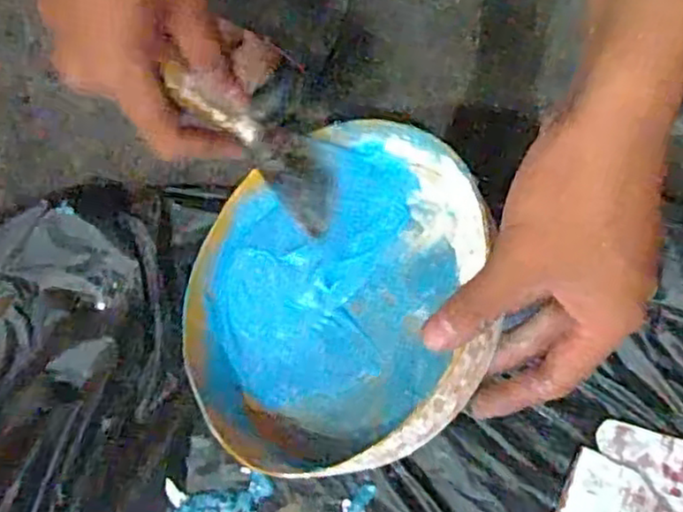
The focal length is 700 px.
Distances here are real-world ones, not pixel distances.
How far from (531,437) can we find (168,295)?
0.248 meters

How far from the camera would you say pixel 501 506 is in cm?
43.3

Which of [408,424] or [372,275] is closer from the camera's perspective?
[408,424]

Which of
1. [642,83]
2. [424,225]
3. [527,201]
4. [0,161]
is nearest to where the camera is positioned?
[642,83]

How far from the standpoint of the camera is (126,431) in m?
0.442

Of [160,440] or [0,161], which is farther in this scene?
[0,161]

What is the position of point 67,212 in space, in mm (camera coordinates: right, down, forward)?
(-174, -28, 447)

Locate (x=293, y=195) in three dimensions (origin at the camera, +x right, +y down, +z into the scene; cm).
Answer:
(-2.8, -3.5, 40.7)

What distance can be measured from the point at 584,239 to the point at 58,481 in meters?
0.340

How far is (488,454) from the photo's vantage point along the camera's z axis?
439mm

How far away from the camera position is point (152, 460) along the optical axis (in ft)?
1.448

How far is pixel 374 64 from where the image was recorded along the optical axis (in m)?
0.513

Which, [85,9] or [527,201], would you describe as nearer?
[527,201]

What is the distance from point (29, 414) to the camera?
44.3 cm

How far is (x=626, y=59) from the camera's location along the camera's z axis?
256 millimetres

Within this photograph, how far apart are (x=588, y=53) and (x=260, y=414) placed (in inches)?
10.53

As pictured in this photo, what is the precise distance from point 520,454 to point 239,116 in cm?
26.6

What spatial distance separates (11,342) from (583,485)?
1.217 ft

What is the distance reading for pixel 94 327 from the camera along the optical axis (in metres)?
0.450

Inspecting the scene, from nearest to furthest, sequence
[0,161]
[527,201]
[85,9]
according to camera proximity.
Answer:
[527,201] → [85,9] → [0,161]

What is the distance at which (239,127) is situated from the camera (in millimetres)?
377

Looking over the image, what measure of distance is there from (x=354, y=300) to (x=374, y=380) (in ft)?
0.169

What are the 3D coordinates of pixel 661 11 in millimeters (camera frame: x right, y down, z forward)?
(113, -87, 249)
